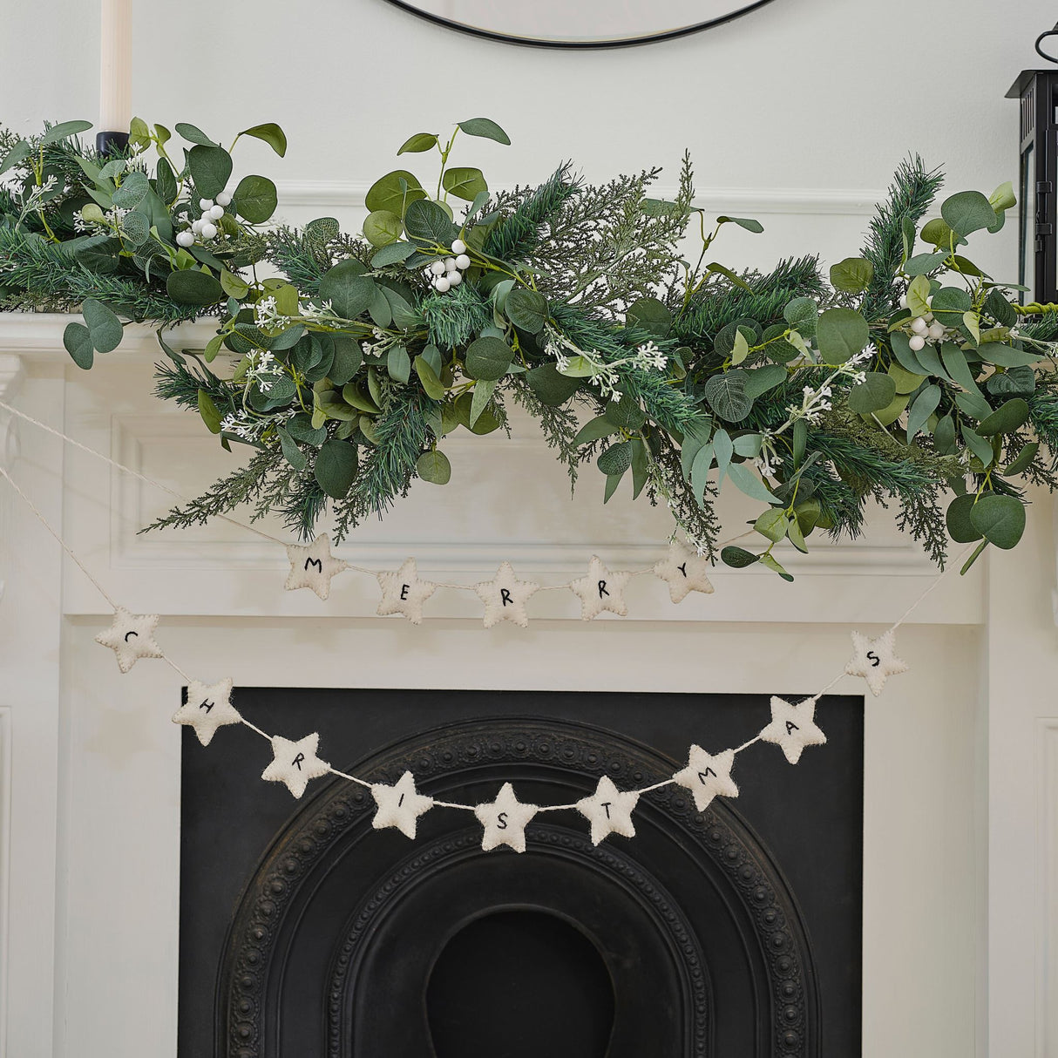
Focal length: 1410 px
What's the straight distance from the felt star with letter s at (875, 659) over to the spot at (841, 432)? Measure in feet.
0.9 ft
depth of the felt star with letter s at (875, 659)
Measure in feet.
5.1 ft
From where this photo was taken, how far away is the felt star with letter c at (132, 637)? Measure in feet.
5.1 ft
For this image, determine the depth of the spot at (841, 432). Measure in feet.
4.8 ft
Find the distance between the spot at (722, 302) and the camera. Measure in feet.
4.8 ft
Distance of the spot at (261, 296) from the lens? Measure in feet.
4.8 ft
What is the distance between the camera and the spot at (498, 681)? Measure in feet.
6.0 ft
